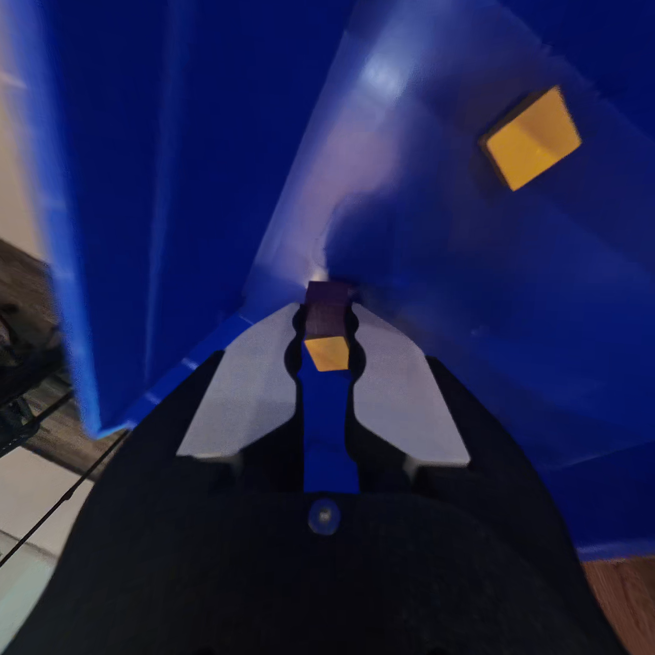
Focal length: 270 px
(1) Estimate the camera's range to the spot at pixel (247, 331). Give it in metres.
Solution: The depth is 0.104 metres.
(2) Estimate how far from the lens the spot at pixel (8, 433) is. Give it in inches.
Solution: The depth is 57.5 inches.
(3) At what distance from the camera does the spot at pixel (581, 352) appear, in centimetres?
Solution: Roughly 14.7 centimetres.
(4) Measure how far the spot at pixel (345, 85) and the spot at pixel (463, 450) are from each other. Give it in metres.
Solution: Looks like 0.135 metres.
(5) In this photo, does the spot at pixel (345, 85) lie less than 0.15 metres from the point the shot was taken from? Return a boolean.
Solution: true
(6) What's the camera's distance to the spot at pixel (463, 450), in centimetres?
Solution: The depth is 6.5 centimetres.
